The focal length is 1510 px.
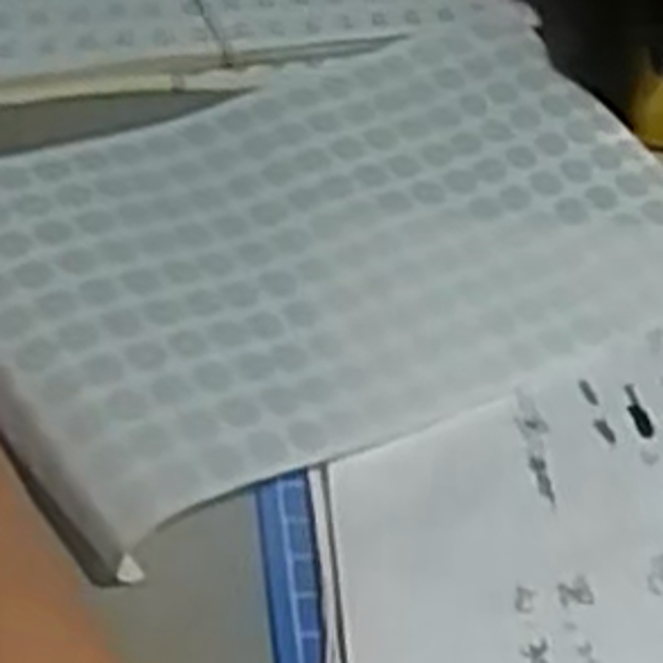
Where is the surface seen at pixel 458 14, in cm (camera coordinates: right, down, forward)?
(3.9, -9.8, 46.7)

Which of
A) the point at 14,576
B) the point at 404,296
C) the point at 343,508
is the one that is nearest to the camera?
the point at 14,576

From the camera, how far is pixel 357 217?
0.410m

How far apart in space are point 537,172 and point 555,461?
0.096 m

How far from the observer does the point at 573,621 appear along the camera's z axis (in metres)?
0.352

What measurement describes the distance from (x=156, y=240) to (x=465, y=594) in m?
0.119

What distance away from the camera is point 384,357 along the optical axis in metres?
0.381

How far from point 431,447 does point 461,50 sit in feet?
0.474

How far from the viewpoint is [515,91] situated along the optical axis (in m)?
0.453

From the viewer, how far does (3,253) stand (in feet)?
1.218

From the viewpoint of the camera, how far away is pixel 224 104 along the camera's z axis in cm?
43.5

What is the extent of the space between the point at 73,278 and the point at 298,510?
0.261 ft

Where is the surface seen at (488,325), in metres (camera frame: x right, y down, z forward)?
(0.041, -0.002, 0.396)

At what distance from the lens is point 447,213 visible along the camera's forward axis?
0.418 meters

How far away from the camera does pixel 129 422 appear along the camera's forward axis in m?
0.342

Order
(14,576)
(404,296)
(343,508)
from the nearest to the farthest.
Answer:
1. (14,576)
2. (343,508)
3. (404,296)

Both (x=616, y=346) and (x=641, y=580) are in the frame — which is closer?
(x=641, y=580)

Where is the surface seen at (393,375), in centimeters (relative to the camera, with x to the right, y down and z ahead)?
(1.5, 1.1, 37.8)

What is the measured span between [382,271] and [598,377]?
6.3 centimetres

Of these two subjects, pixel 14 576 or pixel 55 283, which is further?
pixel 55 283

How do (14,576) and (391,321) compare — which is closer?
(14,576)

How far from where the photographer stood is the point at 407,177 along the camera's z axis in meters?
0.423

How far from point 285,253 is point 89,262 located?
5.3cm
